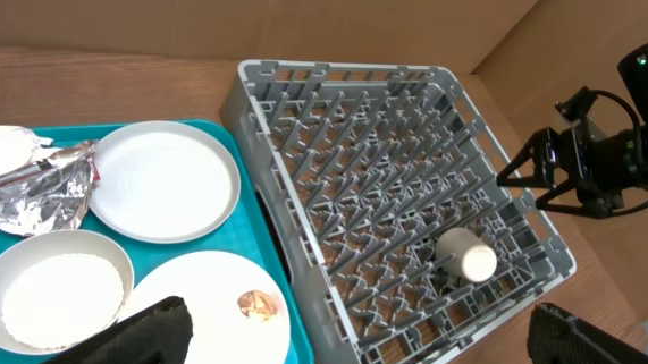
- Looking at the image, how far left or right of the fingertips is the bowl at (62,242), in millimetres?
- left 311 millimetres
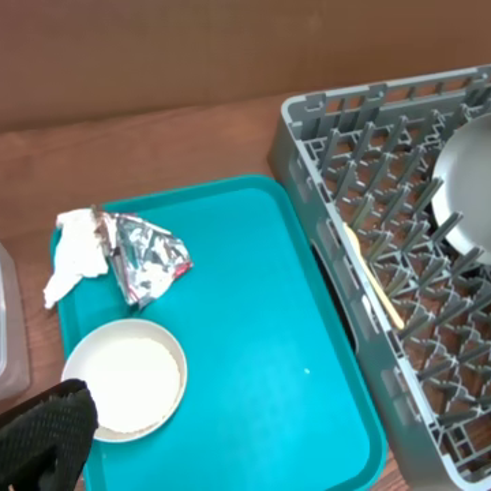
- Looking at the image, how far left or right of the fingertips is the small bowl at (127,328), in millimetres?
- left 195 millimetres
